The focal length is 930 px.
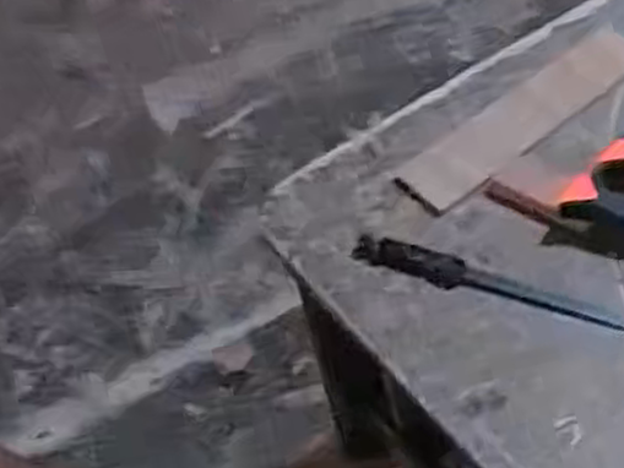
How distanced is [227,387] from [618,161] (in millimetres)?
1220

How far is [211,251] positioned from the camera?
2.147 meters

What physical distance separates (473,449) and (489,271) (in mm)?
174

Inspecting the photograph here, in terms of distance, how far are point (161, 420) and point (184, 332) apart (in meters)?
0.189

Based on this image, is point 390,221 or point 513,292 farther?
point 390,221

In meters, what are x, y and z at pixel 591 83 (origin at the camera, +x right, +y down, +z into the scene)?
(0.287, -0.157, 0.936)

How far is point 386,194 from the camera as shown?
35.95 inches

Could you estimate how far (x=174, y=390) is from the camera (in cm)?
193.1

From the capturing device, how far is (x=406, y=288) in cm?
82.6

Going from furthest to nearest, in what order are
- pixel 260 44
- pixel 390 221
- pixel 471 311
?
1. pixel 260 44
2. pixel 390 221
3. pixel 471 311

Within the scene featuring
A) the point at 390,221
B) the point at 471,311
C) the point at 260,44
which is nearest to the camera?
the point at 471,311

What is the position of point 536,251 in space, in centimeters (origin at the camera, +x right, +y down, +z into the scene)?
(20.0, 1.5, 81.6)

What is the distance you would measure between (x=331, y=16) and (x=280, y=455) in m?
1.313

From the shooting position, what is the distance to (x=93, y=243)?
90.16 inches

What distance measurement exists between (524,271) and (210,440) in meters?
1.173

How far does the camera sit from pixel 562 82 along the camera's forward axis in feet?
3.076

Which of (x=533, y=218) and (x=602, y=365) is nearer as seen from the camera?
(x=602, y=365)

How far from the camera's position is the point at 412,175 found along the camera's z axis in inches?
35.84

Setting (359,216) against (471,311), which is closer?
(471,311)

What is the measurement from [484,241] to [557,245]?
66 millimetres

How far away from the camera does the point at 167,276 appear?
6.892ft

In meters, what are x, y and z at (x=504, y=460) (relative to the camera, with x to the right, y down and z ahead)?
(0.147, 0.174, 0.695)

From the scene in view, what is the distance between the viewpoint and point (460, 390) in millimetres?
752
